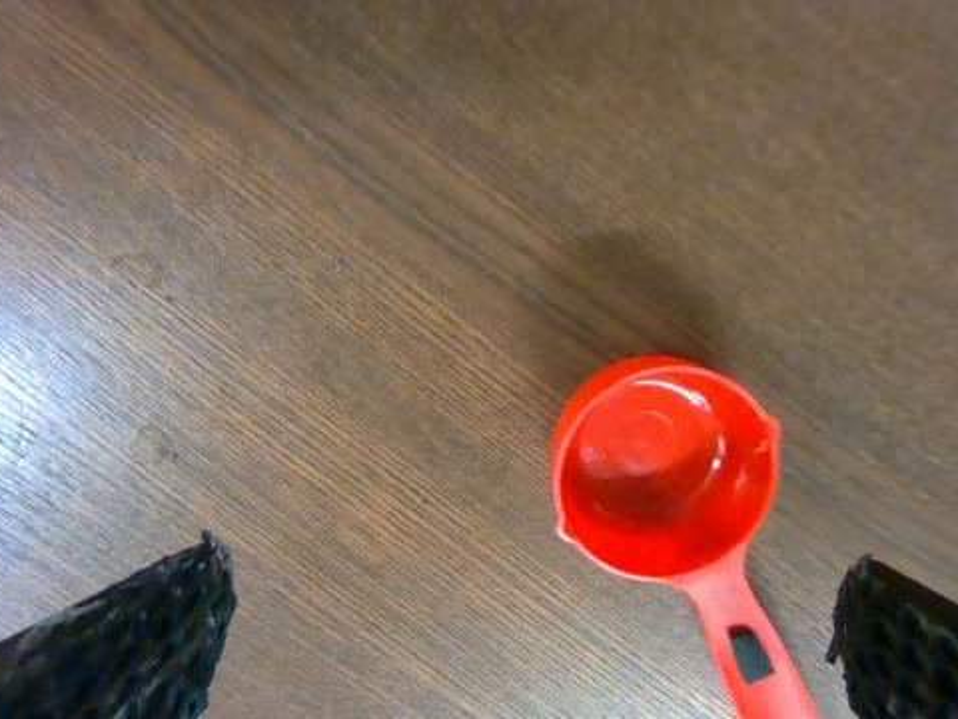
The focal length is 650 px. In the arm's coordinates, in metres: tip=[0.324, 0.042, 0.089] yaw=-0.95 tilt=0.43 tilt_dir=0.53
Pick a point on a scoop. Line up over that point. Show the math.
Scoop: pixel (667, 452)
Spot straight below the gripper: (529, 463)
Gap right in the picture ≈ 0.041 m
Gap up in the picture ≈ 0.004 m
Picture right, in the arm's axes = (cos(yaw), sin(yaw)) = (cos(-0.95), sin(-0.95)) = (0.582, -0.813)
Picture up, in the arm's axes = (-sin(yaw), cos(yaw)) = (0.813, 0.582)
Move = gap right · picture right + gap up · picture up = 0.041 · (0.582, -0.813) + 0.004 · (0.813, 0.582) = (0.027, -0.031) m
Goal = tip + move = (0.324, 0.042) + (0.027, -0.031) = (0.351, 0.011) m
Distance to move = √(0.027² + (-0.031)²) = 0.041 m
Lined up to begin with (within 0.02 m)? 0.041 ≥ 0.02, so no
